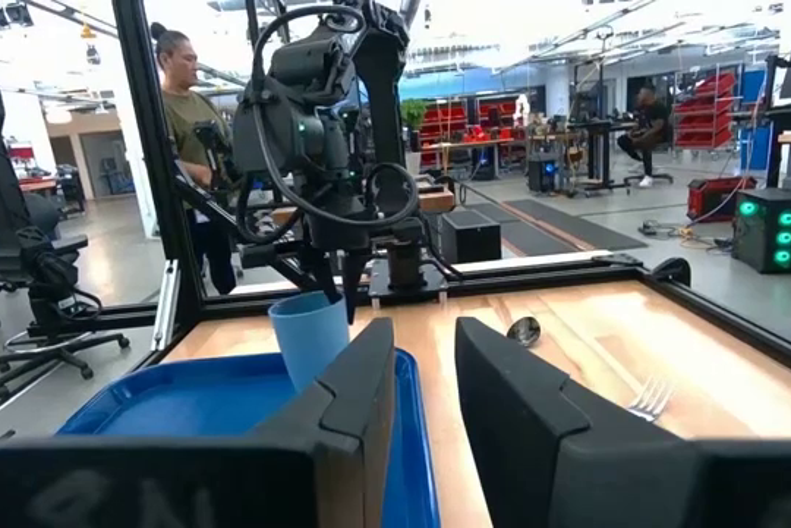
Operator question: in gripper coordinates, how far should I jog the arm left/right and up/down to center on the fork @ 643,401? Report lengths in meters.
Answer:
0.23 right, 0.21 down
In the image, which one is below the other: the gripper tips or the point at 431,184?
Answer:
the gripper tips
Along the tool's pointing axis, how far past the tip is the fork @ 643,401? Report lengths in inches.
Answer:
10
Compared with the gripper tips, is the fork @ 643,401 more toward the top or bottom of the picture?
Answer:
bottom
